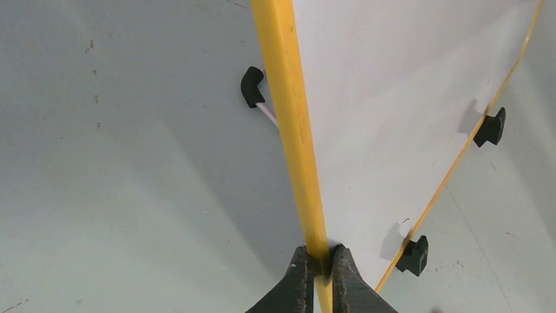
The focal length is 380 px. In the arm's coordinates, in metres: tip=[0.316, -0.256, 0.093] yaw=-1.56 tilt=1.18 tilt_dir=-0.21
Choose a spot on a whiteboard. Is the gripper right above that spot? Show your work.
Whiteboard: pixel (409, 59)
Spot straight below the gripper: (259, 275)
Gap right in the picture ~ 0.010 m
Gap up in the picture ~ 0.065 m
Picture right, in the arm's axes = (cos(yaw), sin(yaw)) = (cos(-1.56), sin(-1.56)) = (0.011, -1.000)
Picture up, in the arm's axes = (-sin(yaw), cos(yaw)) = (1.000, 0.011)
Move = gap right * picture right + gap up * picture up = 0.010 * (0.011, -1.000) + 0.065 * (1.000, 0.011) = (0.065, -0.009) m
Target = tip + move = (0.316, -0.256) + (0.065, -0.009) = (0.381, -0.265) m
Length of the move = sqrt(0.065**2 + (-0.009)**2) = 0.066 m
Lined up (within 0.02 m)? 0.066 >= 0.02, so no
